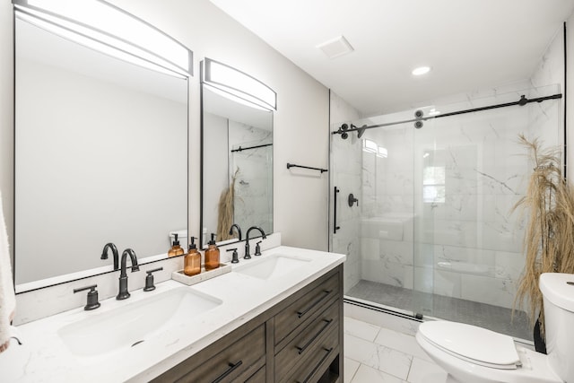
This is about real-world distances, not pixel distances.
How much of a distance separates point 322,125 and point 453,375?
86.7 inches

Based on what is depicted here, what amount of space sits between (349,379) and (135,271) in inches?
62.6

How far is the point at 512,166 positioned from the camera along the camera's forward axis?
7.42ft

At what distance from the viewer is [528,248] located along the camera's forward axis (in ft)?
5.61

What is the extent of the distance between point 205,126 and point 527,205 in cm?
220

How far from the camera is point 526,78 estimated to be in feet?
8.29

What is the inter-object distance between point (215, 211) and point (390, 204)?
7.36 ft

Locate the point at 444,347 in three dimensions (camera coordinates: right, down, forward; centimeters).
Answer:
(83, 83, 137)

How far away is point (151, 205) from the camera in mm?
1223

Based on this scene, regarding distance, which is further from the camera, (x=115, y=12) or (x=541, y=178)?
(x=541, y=178)

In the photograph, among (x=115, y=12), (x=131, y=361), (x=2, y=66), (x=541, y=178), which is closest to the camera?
(x=131, y=361)

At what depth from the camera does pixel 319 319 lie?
1382 millimetres

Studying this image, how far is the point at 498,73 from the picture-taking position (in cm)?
241

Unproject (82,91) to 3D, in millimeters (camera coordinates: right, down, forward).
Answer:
(-799, -388, 1006)

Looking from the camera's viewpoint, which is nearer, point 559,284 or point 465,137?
point 559,284

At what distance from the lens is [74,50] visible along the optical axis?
39.4 inches

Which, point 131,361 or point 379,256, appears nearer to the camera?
point 131,361

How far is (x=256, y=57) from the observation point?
6.09ft

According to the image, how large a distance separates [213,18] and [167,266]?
145 centimetres

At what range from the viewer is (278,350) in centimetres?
106

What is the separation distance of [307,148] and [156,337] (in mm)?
1976

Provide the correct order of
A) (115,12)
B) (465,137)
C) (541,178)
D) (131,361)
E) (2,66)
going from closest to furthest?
1. (131,361)
2. (2,66)
3. (115,12)
4. (541,178)
5. (465,137)

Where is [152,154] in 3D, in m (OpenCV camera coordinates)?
(-0.64, -0.17, 1.23)
